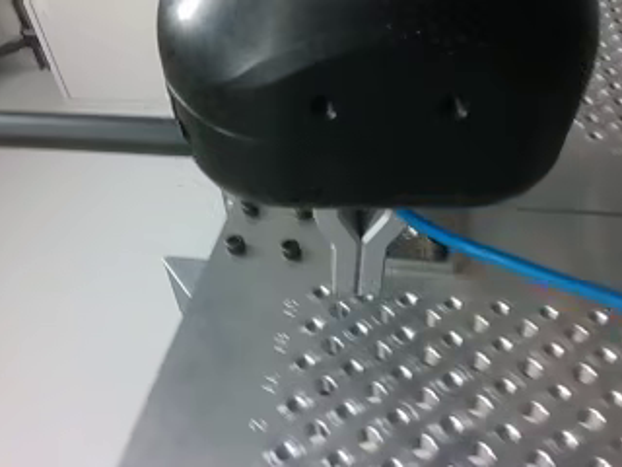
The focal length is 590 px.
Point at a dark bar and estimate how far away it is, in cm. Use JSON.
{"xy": [41, 129], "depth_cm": 46.3}
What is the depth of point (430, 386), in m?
0.235
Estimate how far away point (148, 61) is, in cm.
163.8
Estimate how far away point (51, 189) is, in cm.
150.3
